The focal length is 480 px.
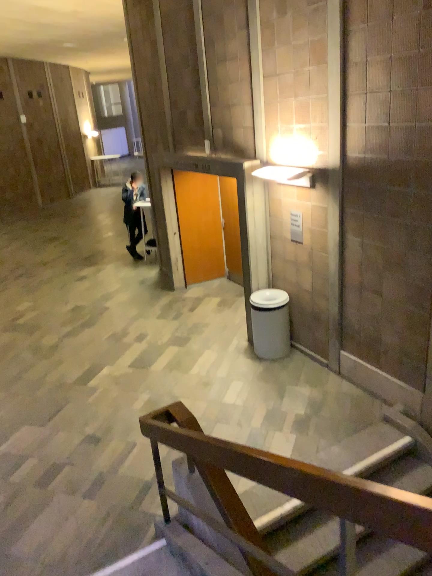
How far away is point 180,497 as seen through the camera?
129 inches

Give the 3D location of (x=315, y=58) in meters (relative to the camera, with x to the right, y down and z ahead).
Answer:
(0.92, -2.05, 4.39)

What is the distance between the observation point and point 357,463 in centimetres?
398

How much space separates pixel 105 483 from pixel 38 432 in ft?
3.73

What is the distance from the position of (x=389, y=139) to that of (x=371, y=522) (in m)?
3.34

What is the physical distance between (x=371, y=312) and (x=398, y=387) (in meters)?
0.73

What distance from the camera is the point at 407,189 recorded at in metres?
3.86

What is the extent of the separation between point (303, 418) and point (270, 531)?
147 cm

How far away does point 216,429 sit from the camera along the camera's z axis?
4.51 meters

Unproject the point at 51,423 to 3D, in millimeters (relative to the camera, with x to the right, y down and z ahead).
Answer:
(-1651, 1429, 4836)

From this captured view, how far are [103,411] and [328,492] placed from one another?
3907 mm

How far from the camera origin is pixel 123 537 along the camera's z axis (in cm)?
344

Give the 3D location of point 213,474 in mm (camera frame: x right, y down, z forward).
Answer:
(-7, 1054, 2611)

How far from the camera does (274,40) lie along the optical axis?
15.4ft

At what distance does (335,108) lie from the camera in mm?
4273

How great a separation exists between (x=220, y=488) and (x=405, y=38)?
11.1ft

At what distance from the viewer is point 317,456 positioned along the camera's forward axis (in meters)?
4.12

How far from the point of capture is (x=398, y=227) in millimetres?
4043
